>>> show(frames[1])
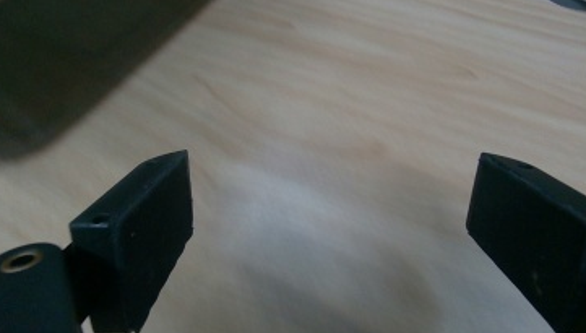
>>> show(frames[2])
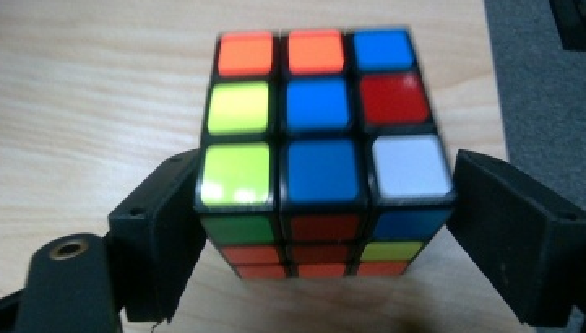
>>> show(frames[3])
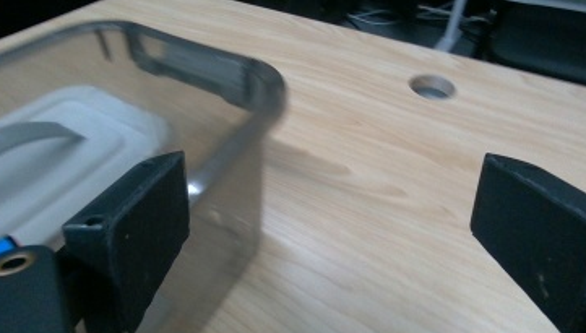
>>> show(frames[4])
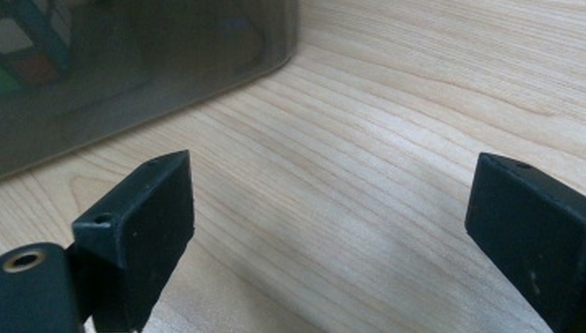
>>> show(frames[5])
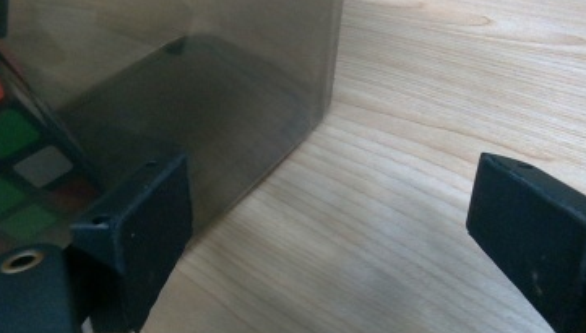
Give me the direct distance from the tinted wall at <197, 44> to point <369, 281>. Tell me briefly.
About 9.7 cm.

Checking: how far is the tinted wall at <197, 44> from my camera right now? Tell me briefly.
9.8 cm or so.

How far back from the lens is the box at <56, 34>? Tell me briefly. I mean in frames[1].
Around 20.2 cm.

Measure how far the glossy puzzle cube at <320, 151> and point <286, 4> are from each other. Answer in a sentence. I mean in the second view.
That's roughly 15.8 cm.

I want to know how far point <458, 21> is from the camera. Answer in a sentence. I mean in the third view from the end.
I'd estimate 162.8 cm.

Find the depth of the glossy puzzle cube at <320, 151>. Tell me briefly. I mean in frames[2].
About 6.9 cm.

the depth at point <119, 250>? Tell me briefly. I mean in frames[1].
Roughly 6.2 cm.

